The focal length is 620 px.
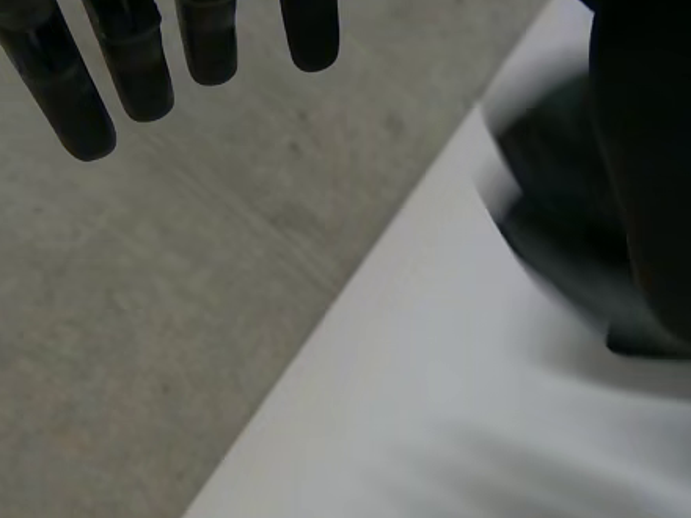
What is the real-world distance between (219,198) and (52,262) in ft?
0.613

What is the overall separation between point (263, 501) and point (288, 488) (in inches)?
1.47

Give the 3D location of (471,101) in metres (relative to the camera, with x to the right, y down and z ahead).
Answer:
(0.167, -0.209, 0.833)

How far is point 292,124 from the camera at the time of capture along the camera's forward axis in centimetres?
72.8

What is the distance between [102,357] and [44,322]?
6.7cm

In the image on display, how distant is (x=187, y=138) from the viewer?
0.678 metres

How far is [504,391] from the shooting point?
386 millimetres

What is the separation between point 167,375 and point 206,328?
6.6 cm

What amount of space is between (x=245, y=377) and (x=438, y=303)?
0.890 ft

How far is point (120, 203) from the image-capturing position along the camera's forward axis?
0.646 metres

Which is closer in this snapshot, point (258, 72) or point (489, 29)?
point (258, 72)

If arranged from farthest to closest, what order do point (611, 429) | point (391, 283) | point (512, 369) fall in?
point (391, 283), point (512, 369), point (611, 429)

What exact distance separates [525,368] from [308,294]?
378mm

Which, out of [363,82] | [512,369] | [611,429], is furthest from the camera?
[363,82]

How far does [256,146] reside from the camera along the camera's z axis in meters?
0.710

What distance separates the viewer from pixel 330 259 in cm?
74.3

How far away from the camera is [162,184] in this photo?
0.665 m

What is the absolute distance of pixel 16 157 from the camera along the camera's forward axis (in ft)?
1.991

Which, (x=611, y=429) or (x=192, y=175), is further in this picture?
(x=192, y=175)

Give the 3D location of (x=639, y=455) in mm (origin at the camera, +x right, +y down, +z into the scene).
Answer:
(137, 92, 285)

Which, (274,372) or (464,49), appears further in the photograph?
(464,49)

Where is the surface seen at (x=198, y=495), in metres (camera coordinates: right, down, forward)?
(-0.163, 0.262, 0.664)

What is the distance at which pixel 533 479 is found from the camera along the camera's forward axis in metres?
0.322
